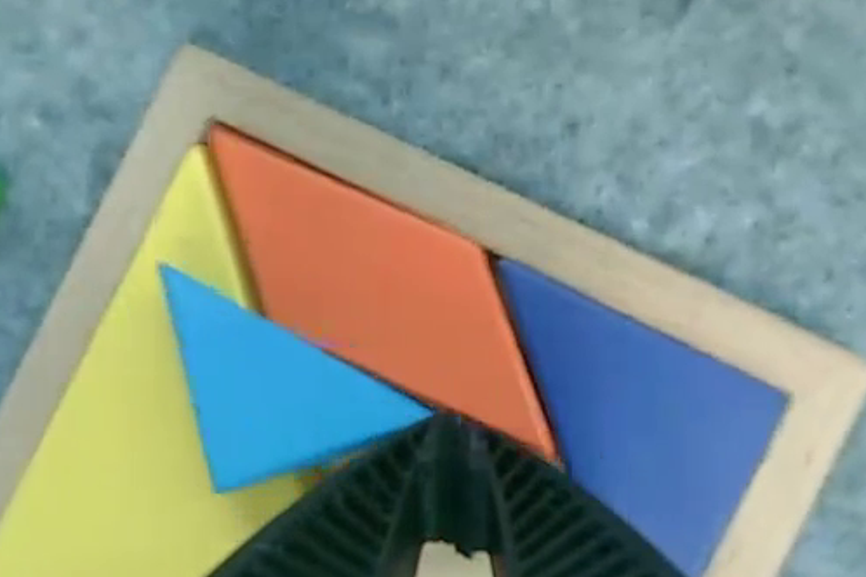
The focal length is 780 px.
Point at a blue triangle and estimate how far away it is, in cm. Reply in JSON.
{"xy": [282, 405], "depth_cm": 12.2}
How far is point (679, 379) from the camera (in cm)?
11.8
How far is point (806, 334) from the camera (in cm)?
11.8
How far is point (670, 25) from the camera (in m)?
0.130
